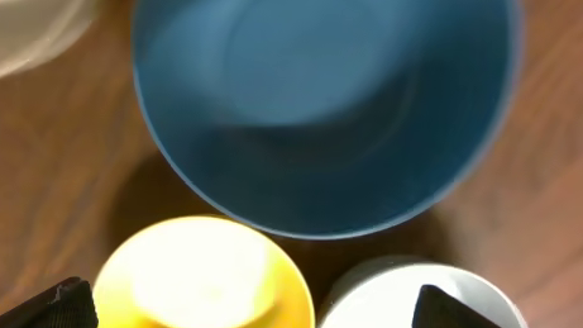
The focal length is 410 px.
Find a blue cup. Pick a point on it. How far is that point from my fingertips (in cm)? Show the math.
Where the fingertips would meet: at (247, 316), depth ≈ 9.5 cm
Blue cup: at (329, 47), depth ≈ 23.8 cm
Ahead = object depth - fingertip depth = 23.8 - 9.5 = 14.3 cm
Right of the fingertips ≈ 4.7 cm
Down from the fingertips ≈ -10.3 cm
Total distance = √(ahead² + right² + down²) = √(14.3² + 4.7² + (-10.3)²) = 18.2 cm
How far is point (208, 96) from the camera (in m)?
0.23
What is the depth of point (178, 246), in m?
0.25
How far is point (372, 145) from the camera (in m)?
0.24
